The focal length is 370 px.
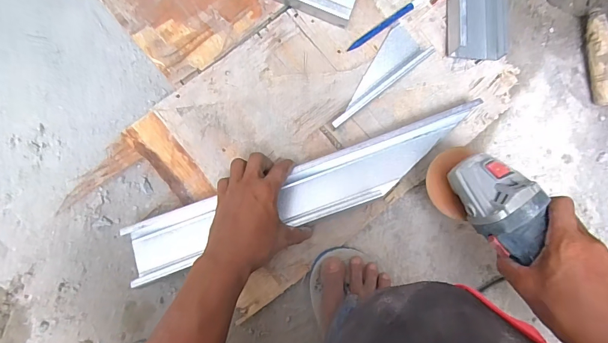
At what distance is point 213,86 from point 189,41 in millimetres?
70

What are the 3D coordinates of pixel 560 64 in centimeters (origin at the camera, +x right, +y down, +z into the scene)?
(38.3, -16.0, 54.7)

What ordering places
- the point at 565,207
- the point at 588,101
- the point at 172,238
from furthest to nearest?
1. the point at 588,101
2. the point at 172,238
3. the point at 565,207

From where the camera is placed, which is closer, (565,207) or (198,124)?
(565,207)

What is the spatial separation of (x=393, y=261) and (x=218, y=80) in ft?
1.147

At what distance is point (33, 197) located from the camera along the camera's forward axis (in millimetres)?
497

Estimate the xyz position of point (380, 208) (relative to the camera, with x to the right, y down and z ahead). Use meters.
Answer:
(0.107, 0.052, 0.510)

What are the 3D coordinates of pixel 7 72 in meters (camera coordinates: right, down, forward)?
(-0.411, -0.137, 0.507)

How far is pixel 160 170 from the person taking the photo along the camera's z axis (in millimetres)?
497

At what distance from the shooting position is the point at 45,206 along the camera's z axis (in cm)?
49.6

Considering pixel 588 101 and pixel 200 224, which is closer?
pixel 200 224

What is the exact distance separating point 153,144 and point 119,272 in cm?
17.8

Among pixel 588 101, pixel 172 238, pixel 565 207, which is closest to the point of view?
pixel 565 207

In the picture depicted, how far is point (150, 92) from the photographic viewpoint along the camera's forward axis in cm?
51.7

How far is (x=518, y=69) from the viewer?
1.713 ft

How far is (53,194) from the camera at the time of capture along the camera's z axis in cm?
49.8

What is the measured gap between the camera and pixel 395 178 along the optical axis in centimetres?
49.1

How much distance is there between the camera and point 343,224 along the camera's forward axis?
502mm

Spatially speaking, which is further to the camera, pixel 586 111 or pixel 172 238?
pixel 586 111

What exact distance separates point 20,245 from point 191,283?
31.8cm

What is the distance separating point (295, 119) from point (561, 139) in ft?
1.285

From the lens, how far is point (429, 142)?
1.653ft

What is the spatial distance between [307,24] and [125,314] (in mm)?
469
